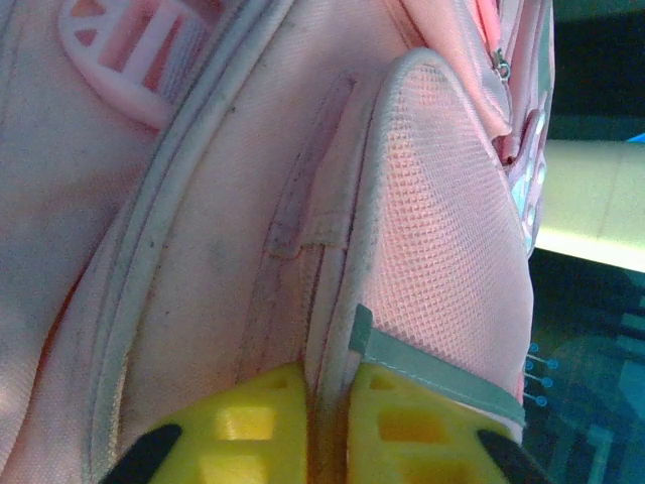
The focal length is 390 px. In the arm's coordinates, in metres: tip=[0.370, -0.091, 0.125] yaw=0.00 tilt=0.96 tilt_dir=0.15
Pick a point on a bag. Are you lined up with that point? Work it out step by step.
Bag: at (346, 158)
Where the gripper would land if lowered vertically: (251, 347)
Gap right in the image ≈ 0.019 m
Gap up in the image ≈ 0.051 m
Image right, in the arm's axes = (cos(yaw), sin(yaw)) = (cos(0.00), sin(0.00)) = (1.000, 0.000)
Image up, in the arm's axes = (-sin(yaw), cos(yaw)) = (0.000, 1.000)
Move = gap right × image right + gap up × image up = 0.019 × (1.000, 0.000) + 0.051 × (0.000, 1.000) = (0.019, 0.051) m
New position = tip + move = (0.370, -0.091) + (0.019, 0.051) = (0.389, -0.040) m
Distance to move = √(0.019² + 0.051²) = 0.054 m
Lined up (within 0.02 m)? 0.054 ≥ 0.02, so no
